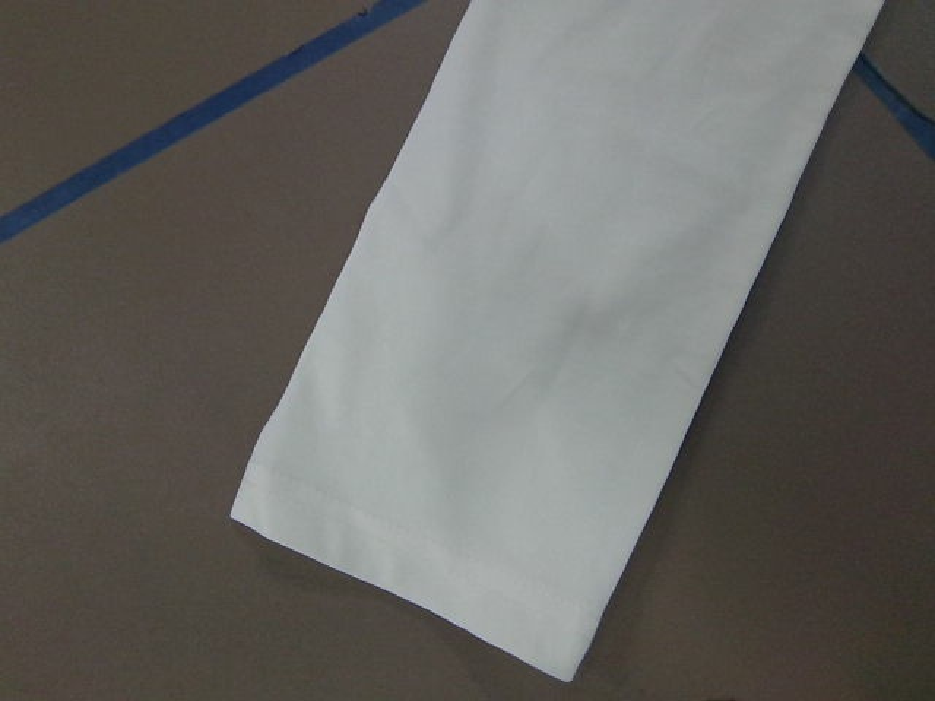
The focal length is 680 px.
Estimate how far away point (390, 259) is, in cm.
22.8
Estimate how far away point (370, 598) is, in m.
0.205
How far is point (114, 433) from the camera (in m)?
0.223
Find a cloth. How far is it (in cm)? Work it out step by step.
Position in the image: (469, 441)
Edges: (384, 183), (723, 341)
Apparent span = √((723 - 384)² + (341 - 183)²) = 374 px
Actual span ≈ 12.4 cm
Distance = focal length × actual span / apparent span = 680 × 12.4 / 374 = 22.5 cm
